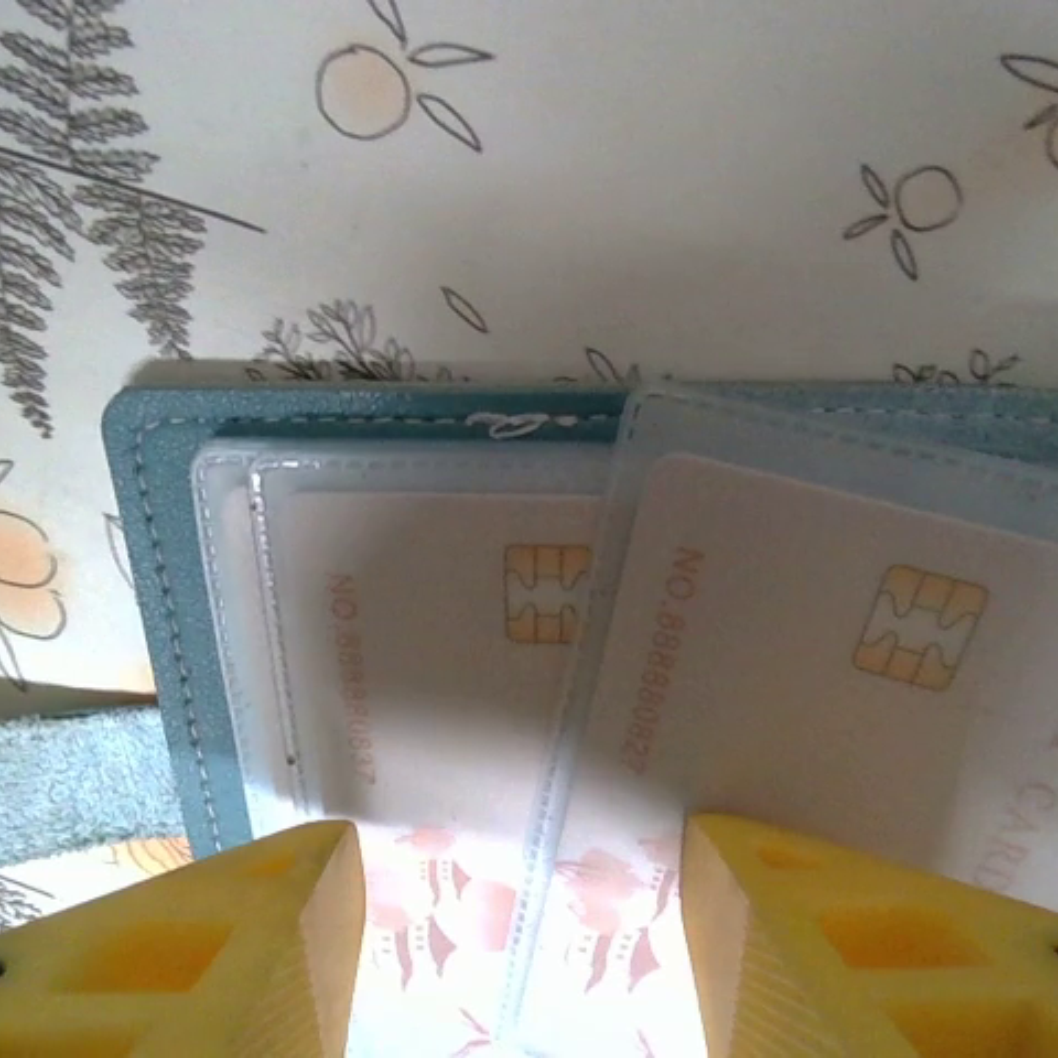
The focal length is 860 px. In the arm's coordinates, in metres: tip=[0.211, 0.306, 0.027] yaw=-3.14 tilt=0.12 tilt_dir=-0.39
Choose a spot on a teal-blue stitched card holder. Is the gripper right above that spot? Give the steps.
Teal-blue stitched card holder: pixel (155, 642)
Spot straight below the gripper: (530, 810)
Offset right in the image ≈ -0.045 m
Offset up in the image ≈ 0.018 m
Image right, in the arm's axes = (cos(yaw), sin(yaw)) = (cos(-3.14), sin(-3.14)) = (-1.000, -0.002)
Image up, in the arm's axes = (-sin(yaw), cos(yaw)) = (0.002, -1.000)
Move = offset right · image right + offset up · image up = -0.045 · (-1.000, -0.002) + 0.018 · (0.002, -1.000) = (0.045, -0.018) m
Goal = tip + move = (0.211, 0.306) + (0.045, -0.018) = (0.256, 0.288) m
Distance to move = √(0.045² + (-0.018)²) = 0.048 m
Lined up (within 0.02 m)? 0.048 ≥ 0.02, so no
